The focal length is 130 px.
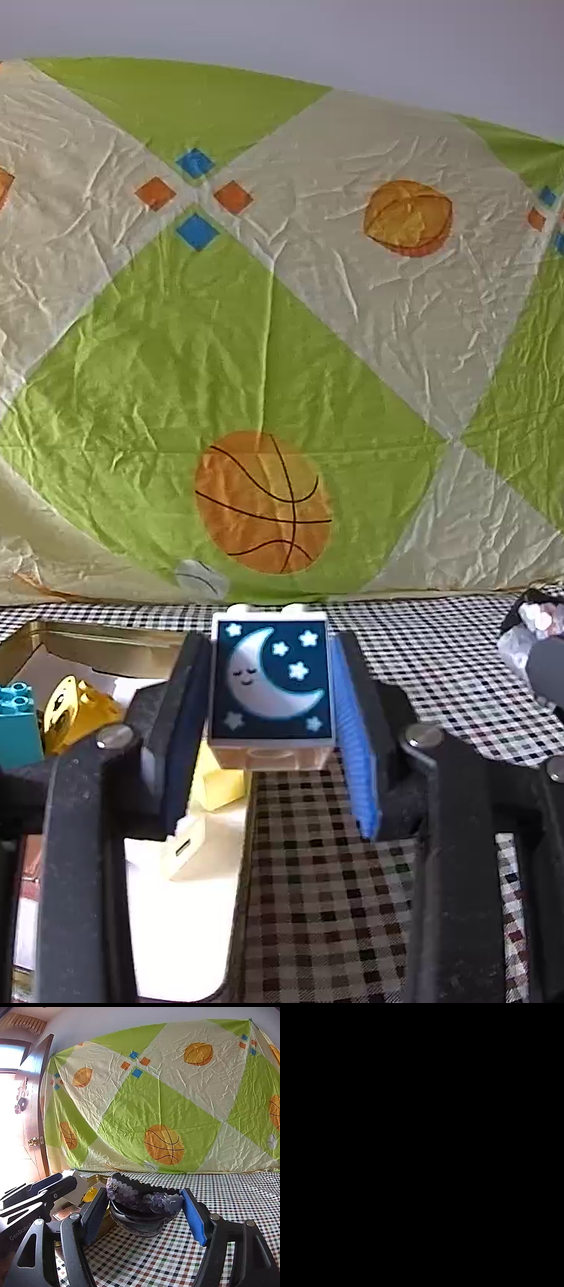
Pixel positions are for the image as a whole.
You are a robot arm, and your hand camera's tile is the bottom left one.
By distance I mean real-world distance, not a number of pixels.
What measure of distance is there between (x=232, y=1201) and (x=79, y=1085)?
798 mm

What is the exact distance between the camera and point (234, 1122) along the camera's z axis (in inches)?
15.81

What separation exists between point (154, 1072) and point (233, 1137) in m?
0.400

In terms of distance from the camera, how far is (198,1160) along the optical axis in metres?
0.470

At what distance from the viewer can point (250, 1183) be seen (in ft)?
1.066

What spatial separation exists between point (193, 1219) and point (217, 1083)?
1.677 ft

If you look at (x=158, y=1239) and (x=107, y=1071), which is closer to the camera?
(x=158, y=1239)

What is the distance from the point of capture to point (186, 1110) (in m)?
0.459

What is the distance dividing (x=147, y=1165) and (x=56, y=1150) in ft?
1.952

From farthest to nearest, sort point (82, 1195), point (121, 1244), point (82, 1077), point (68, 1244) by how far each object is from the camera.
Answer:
point (82, 1077)
point (121, 1244)
point (82, 1195)
point (68, 1244)

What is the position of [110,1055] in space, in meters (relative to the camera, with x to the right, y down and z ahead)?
(-0.147, -0.448, 0.518)

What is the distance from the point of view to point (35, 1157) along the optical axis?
76.9 cm

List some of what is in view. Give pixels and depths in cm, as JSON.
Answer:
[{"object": "sequinned headbands", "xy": [142, 1198], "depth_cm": 10.2}]

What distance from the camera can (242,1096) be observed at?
37.3cm

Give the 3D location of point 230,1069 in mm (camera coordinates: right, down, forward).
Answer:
(358, -321, 371)

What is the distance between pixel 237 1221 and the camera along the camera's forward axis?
0.635ft

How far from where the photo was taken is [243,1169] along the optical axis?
0.408m

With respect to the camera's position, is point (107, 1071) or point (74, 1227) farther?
point (107, 1071)
